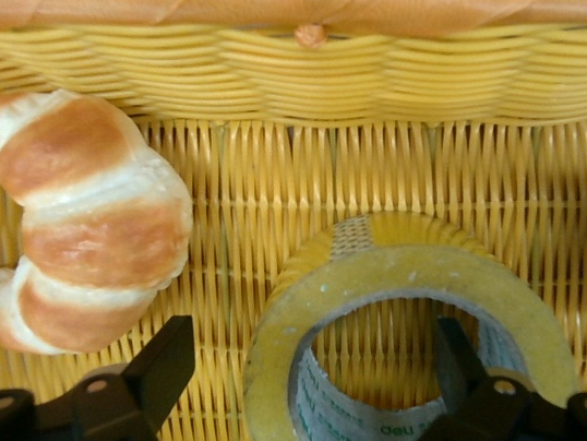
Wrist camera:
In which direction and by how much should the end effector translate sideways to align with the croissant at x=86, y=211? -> 0.070 meters left
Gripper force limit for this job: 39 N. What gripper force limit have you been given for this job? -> 39 N
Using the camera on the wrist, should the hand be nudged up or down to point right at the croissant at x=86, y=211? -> Up
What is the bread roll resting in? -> A yellow woven basket
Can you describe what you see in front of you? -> A croissant-like bread roll and a roll of yellowish tape sit in a yellow woven basket, with two black gripper fingers at the bottom edge.
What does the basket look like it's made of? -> Woven wicker or plastic strands
